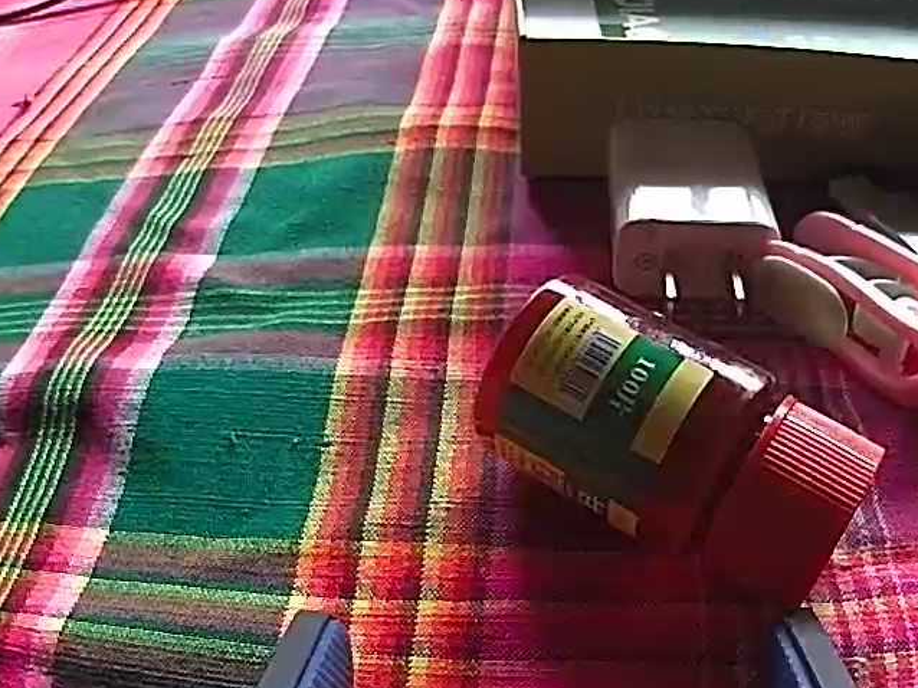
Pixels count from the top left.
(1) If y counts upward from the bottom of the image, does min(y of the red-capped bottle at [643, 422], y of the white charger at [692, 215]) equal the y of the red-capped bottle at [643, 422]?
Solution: yes
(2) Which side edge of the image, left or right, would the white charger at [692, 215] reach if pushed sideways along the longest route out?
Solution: left
